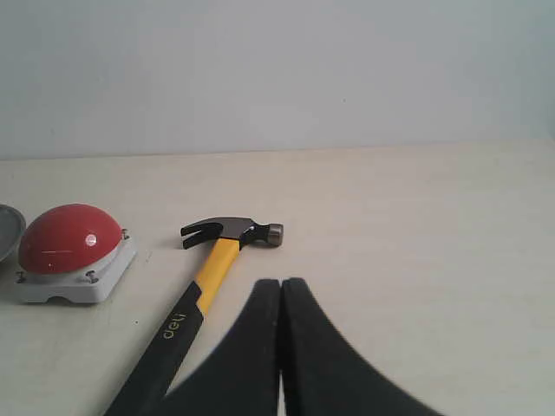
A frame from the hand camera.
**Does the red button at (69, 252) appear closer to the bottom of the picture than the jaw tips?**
Nope

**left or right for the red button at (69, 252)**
Left

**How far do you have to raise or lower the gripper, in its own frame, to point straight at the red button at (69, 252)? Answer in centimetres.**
Down 11.4 cm

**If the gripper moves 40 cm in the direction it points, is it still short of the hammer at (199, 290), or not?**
Nope

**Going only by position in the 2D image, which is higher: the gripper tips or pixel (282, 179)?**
Pixel (282, 179)

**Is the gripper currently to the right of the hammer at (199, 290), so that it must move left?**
Yep

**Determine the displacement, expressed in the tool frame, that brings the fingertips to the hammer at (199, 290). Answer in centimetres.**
Left 6.7 cm, down 14.3 cm, forward 22.8 cm

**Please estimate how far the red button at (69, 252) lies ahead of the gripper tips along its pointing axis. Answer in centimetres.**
Around 24.9 cm

